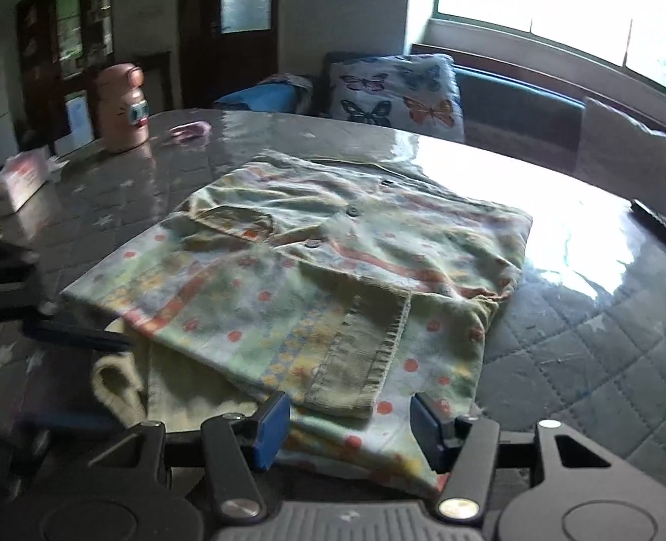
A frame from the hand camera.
- What's the front-to-back distance from the glossy quilted table cover located at (614,343) to the pink cartoon-faced bottle located at (121,109), relative to the camera?
- ~26.9cm
- What's the front-to-back distance from the point at (88,156) to the butterfly-print cushion located at (394,94), relative to the camera?
- ~98.2cm
- What's the front-to-back distance from the folded patterned shirt located at (328,274) to the point at (48,255), relative to the camera?
- ~4.4cm
- What's the front-to-back distance from the point at (402,354) to the point at (624,267), relative to the camera?
- ~10.7cm
- What's the front-to-back distance from the point at (665,384) to the point at (266,187), relative to the camera?
- ~20.8cm
